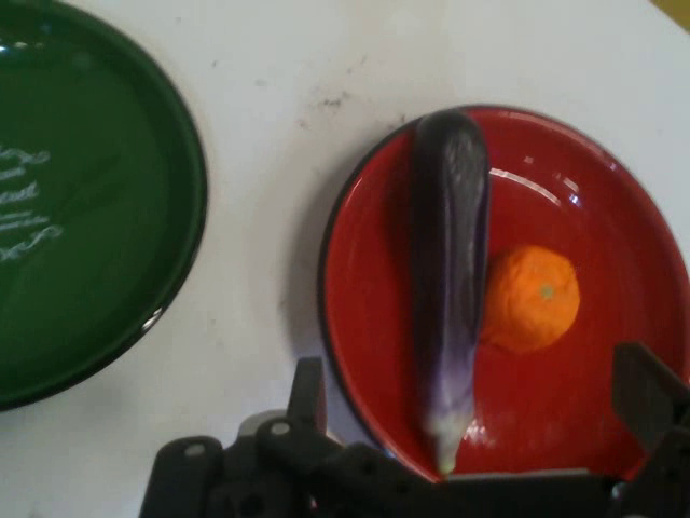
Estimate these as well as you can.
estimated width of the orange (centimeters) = 5.2
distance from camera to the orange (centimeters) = 37.3
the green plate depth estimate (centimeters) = 35.8
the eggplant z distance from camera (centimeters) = 36.4
